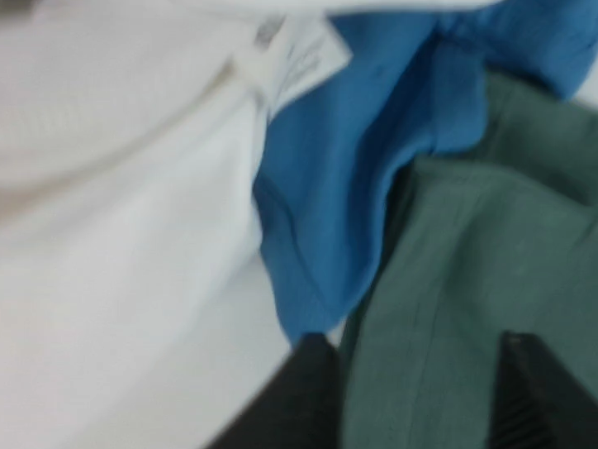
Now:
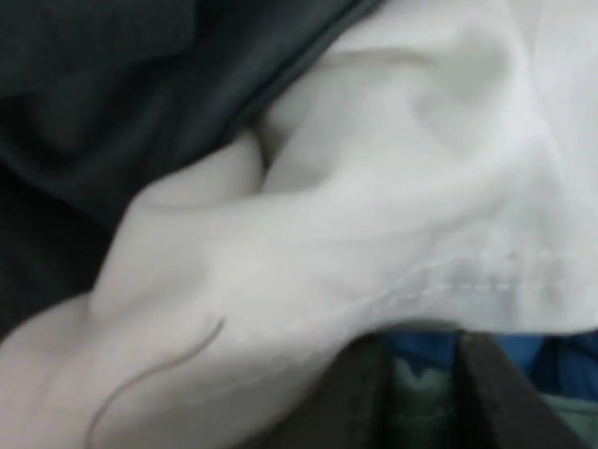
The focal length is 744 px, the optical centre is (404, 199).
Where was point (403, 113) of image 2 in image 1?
out of view
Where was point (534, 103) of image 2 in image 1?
out of view
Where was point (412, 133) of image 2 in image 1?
out of view
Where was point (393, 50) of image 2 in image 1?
out of view
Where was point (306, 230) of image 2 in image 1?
out of view
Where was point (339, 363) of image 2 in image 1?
on the gripper
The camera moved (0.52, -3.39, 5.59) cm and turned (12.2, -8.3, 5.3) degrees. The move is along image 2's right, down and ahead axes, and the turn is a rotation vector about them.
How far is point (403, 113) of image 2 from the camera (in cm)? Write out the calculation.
In image 1: out of view, so can't triangulate
Estimated depth ≈ 10.0 cm
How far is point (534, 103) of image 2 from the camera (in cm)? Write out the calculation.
In image 1: out of view, so can't triangulate
Estimated depth ≈ 10.8 cm
